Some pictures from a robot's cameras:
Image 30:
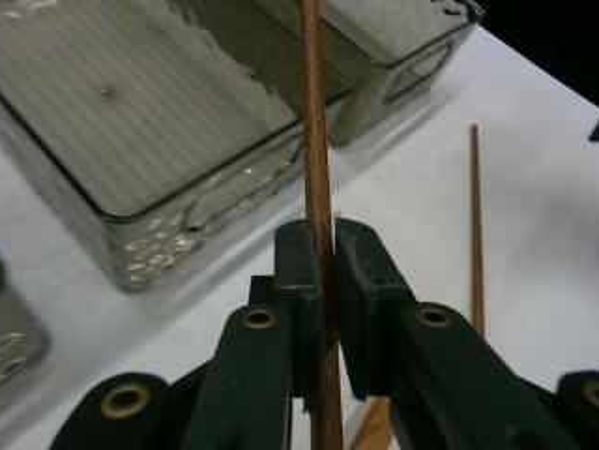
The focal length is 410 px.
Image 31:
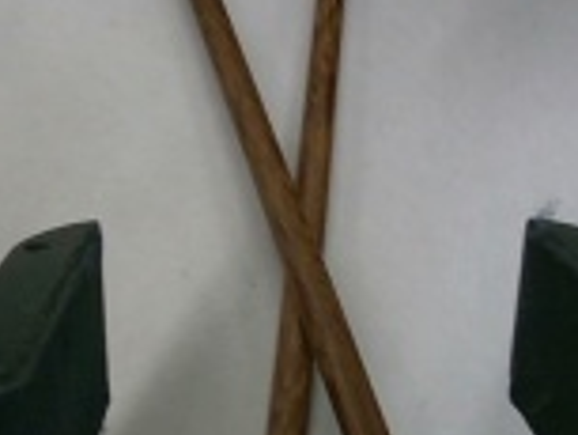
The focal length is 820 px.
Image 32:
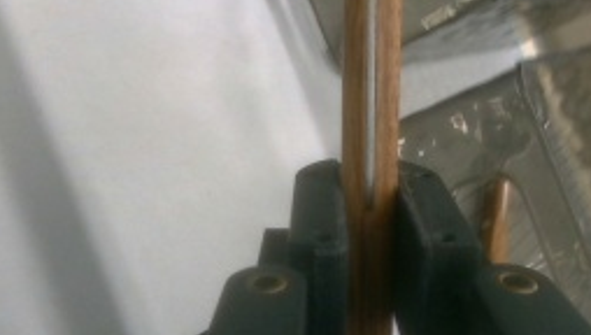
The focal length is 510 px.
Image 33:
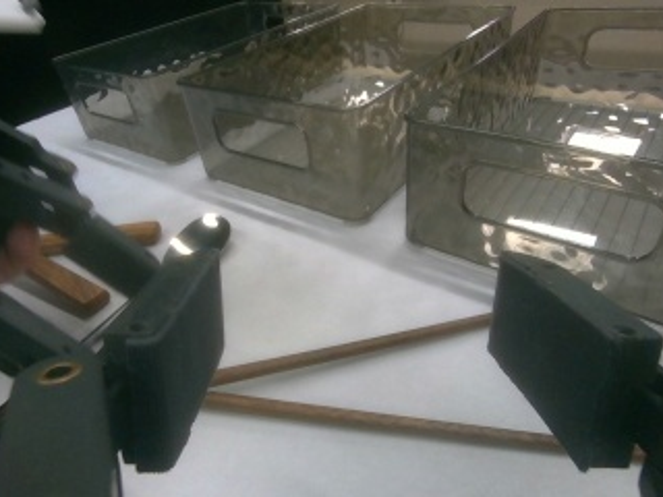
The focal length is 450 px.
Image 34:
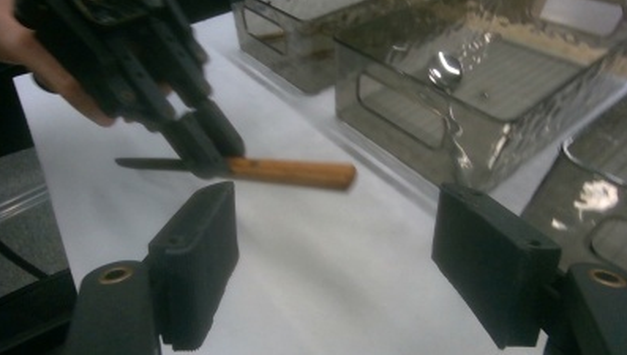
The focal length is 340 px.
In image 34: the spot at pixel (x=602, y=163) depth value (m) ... 0.269
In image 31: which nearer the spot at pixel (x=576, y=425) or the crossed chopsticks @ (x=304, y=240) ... spot at pixel (x=576, y=425)
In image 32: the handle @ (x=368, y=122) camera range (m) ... 0.091
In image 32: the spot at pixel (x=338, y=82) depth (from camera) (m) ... 0.231
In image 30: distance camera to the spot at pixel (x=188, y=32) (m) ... 0.314
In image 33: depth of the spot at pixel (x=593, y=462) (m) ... 0.074
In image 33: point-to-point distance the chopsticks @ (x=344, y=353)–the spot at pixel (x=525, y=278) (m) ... 0.128
